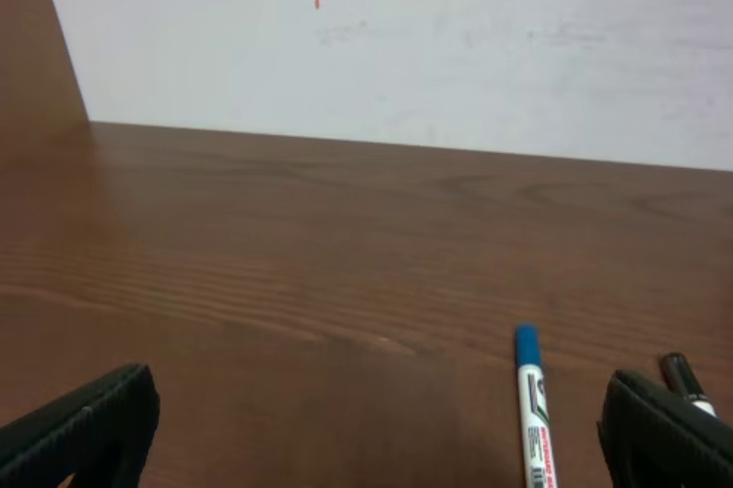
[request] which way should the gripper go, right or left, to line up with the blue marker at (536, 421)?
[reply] right
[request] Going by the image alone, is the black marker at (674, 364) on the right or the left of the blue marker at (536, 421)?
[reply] right
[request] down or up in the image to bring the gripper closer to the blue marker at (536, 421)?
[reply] down
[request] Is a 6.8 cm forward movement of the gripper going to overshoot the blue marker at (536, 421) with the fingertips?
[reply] nope
